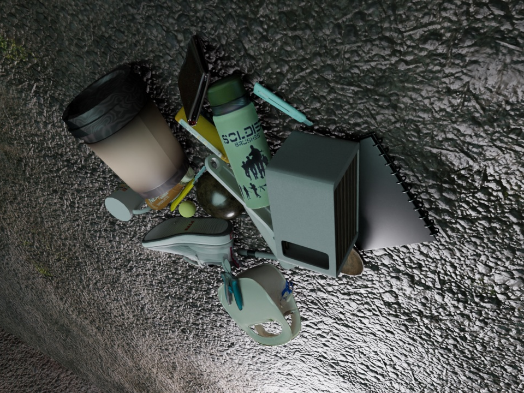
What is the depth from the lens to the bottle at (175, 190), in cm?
112.6
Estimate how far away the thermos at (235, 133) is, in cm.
88.4
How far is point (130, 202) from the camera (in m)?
1.172
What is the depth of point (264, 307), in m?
1.169
